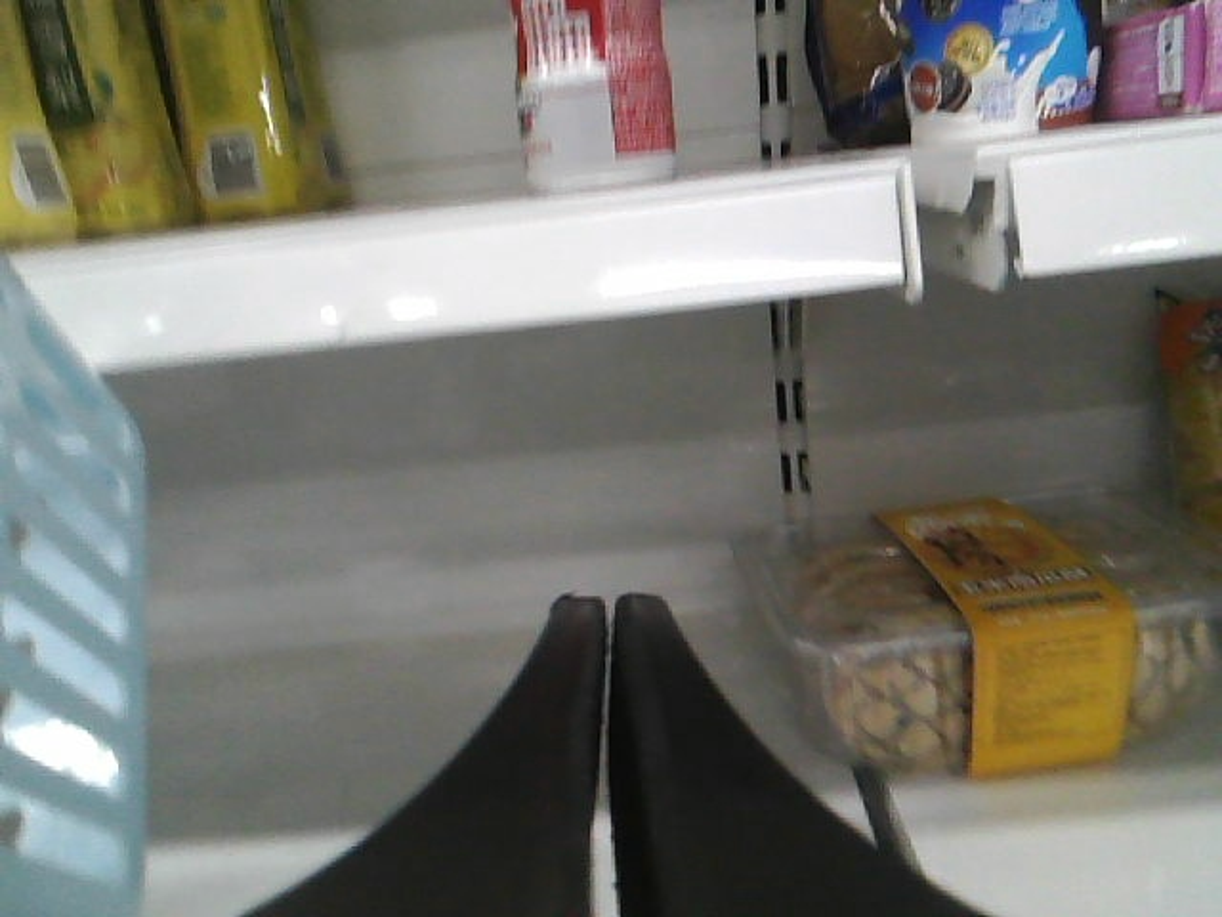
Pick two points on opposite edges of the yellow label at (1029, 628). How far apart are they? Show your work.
Real span: about 15.5 cm
Endpoints: (983, 500), (1077, 763)
Apparent span = sqrt((1077 - 983)^2 + (763 - 500)^2) = 279 px
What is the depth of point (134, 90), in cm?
42.8
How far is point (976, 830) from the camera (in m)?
0.426
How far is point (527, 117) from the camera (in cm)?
30.9
